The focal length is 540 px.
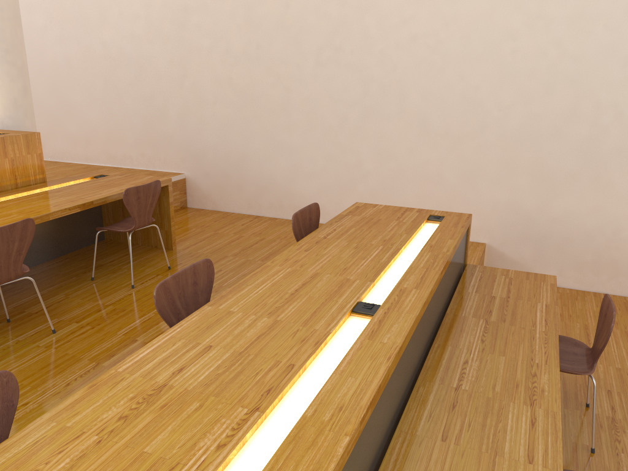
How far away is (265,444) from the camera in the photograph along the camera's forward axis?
133 centimetres

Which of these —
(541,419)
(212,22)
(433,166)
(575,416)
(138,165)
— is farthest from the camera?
(138,165)

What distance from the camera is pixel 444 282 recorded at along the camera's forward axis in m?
2.67

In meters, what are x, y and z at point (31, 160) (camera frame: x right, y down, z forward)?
(-2.12, -0.56, 4.07)

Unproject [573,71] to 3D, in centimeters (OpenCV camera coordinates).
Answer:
(201, -127, 420)

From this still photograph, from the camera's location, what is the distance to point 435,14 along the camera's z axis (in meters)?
4.48

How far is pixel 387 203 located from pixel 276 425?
3834mm

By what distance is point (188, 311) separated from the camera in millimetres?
2184

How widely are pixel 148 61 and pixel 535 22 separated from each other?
374 centimetres

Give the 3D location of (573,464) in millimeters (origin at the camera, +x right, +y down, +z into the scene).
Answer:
(1222, 1080, 2564)

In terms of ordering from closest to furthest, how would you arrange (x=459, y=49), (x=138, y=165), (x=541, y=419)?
(x=541, y=419) → (x=459, y=49) → (x=138, y=165)

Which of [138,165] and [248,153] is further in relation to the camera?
[138,165]

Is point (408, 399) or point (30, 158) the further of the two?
point (30, 158)

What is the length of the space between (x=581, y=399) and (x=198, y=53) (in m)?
4.47

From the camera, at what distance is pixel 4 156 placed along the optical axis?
3863 millimetres

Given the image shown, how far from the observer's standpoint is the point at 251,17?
5094 mm

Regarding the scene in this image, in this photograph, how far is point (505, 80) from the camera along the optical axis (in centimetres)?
441

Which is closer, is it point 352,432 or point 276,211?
point 352,432

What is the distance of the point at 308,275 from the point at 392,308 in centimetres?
46

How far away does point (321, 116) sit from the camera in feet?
16.7

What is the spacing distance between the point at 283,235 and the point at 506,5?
104 inches

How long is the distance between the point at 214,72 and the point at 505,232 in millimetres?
3162

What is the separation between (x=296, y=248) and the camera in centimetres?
271
